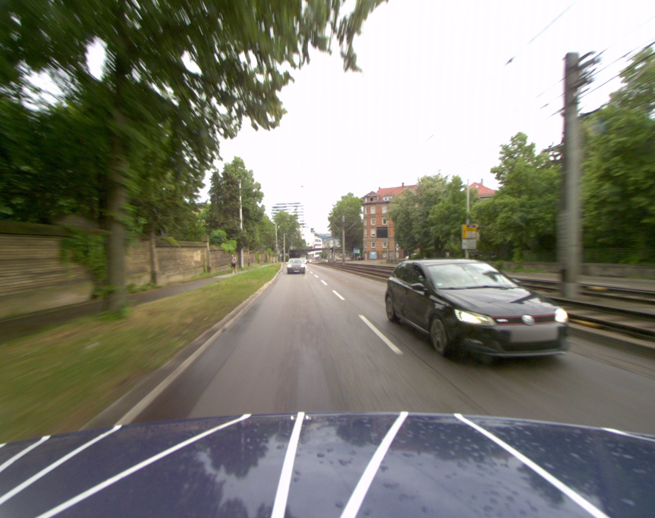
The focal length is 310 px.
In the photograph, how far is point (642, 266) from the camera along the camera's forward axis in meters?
20.3

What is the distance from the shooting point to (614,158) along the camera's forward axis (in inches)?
776

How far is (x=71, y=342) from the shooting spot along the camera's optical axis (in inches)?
205

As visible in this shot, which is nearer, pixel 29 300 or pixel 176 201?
pixel 29 300

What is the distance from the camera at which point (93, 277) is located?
10029 millimetres

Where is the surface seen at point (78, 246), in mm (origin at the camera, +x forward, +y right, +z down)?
(9141, -8056, -404)

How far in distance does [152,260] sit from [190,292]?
315 centimetres

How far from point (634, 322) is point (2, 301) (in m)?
14.7

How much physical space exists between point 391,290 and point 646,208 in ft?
68.4

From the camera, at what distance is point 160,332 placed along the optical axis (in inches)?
232

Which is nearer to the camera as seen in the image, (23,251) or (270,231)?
(23,251)

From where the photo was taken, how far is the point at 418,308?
223 inches

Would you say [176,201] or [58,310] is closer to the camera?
[58,310]

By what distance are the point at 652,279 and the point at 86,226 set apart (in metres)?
27.3

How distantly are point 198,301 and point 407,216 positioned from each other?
49.8m

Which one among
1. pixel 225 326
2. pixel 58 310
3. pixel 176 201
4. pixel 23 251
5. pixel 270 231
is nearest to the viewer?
pixel 225 326

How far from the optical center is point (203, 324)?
6.87 m

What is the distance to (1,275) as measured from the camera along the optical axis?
6884 mm

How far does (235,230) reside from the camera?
3232cm

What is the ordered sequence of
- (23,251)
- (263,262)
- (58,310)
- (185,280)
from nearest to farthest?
(23,251)
(58,310)
(185,280)
(263,262)

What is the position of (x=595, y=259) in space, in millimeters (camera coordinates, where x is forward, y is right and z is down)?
(27481, 21995, 31)

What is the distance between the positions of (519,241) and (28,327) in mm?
34862

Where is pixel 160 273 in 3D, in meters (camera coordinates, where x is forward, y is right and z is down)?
(14.57, -8.45, 0.74)
